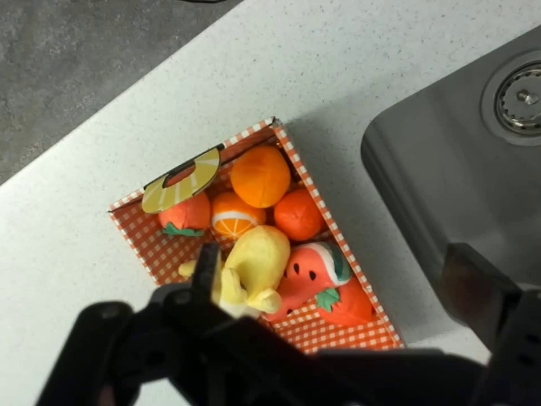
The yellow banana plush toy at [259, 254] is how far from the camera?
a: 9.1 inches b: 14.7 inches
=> b
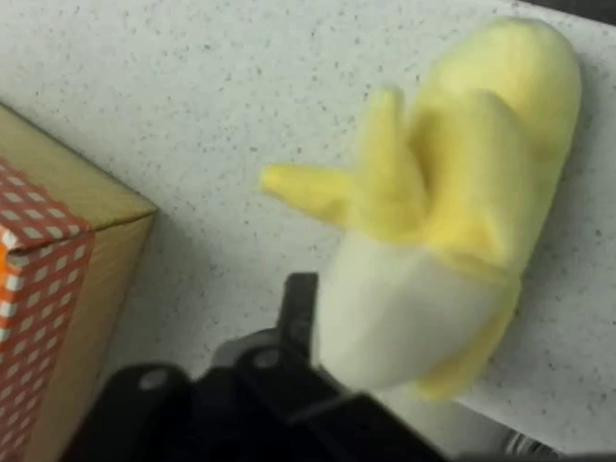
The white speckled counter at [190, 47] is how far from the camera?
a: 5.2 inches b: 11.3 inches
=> b
